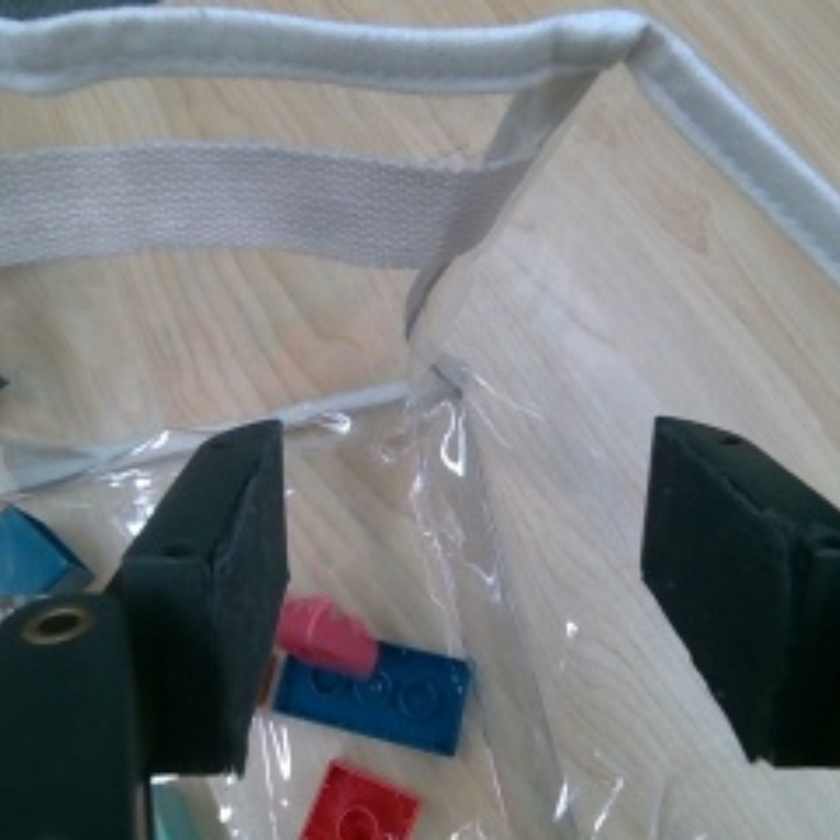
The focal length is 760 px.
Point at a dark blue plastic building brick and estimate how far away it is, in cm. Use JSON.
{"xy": [400, 708], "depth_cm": 26.0}
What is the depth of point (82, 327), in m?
0.323
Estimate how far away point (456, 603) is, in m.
0.282
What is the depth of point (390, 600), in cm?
28.3
